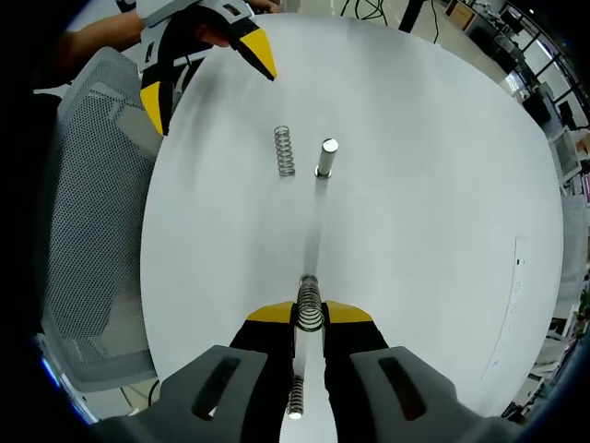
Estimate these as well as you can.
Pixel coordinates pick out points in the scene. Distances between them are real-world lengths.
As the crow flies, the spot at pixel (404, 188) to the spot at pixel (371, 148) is 2 inches.
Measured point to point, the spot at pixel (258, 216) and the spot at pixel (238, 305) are 4 inches apart.
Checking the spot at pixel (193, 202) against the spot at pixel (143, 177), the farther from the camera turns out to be the spot at pixel (143, 177).
